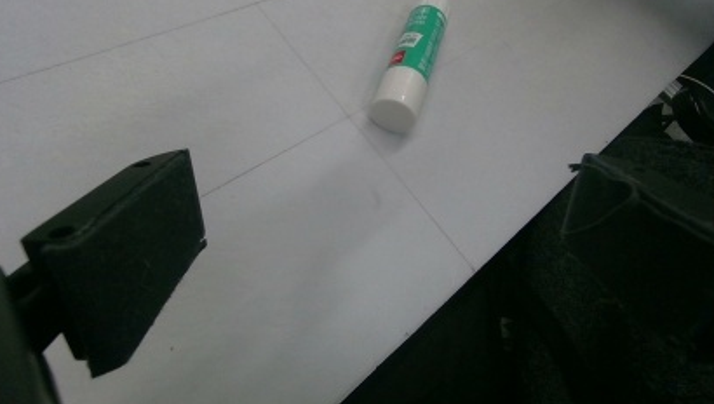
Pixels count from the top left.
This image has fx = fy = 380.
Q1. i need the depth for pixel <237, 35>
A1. 21.3 centimeters.

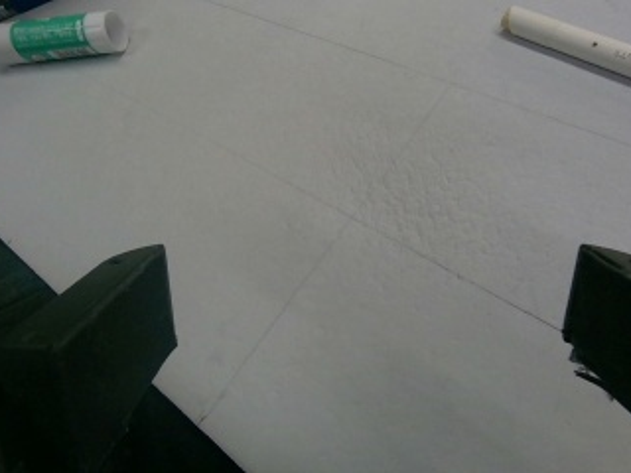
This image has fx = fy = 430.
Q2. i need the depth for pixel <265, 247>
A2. 20.3 centimeters.

